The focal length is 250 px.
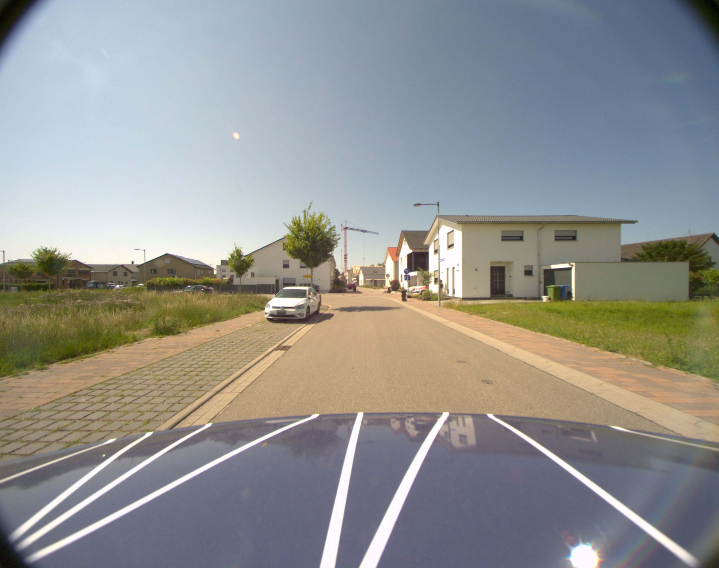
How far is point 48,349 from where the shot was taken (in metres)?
5.12

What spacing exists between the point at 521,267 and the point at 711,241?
177 feet

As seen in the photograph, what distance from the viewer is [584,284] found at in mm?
15706

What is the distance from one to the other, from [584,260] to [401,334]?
18.7 metres

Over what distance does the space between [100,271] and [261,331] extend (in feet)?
330

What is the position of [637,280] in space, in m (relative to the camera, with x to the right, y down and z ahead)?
(17.24, -0.41, 15.74)

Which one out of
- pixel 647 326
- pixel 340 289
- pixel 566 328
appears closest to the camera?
pixel 566 328

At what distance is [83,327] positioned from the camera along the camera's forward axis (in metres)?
7.37

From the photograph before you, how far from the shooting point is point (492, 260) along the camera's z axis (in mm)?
18664

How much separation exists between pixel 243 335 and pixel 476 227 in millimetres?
17182

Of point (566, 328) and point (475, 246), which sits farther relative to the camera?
point (475, 246)

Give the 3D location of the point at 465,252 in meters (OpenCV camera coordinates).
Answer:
(7.75, -2.51, 18.64)

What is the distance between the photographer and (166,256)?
64.7m

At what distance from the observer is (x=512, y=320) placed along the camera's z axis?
32.5 feet

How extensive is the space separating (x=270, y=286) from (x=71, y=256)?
20732 mm

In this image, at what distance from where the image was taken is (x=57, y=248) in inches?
1073

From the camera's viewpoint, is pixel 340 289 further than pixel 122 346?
Yes

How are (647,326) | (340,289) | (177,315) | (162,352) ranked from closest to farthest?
(162,352) → (177,315) → (647,326) → (340,289)

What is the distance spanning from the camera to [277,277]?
40184mm

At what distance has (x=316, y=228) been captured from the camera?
51.3 ft

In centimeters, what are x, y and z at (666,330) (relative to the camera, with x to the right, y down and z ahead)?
(1462, 208, 1210)

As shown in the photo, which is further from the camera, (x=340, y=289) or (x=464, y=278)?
(x=340, y=289)

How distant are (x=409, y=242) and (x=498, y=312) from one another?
83.7ft
